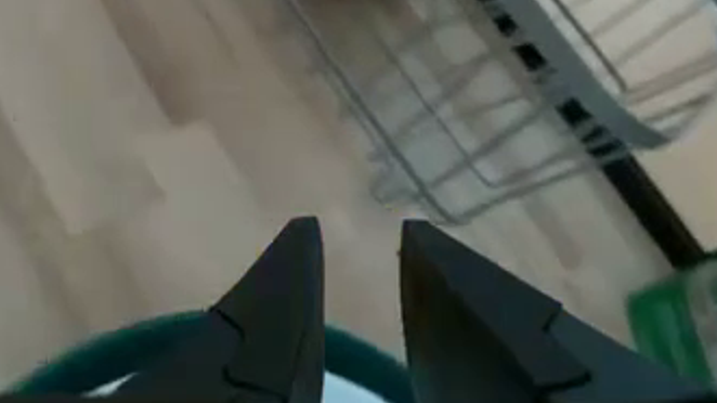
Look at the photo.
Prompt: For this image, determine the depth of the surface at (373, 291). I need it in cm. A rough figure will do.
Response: 34 cm

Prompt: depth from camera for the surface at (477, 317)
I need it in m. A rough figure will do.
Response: 0.08 m

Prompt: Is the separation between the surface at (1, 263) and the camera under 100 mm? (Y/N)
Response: N

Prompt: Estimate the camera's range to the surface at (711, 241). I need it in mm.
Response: 647 mm

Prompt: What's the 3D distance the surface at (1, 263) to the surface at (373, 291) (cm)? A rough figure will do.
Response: 17 cm

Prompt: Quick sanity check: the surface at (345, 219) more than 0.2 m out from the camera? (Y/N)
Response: Y

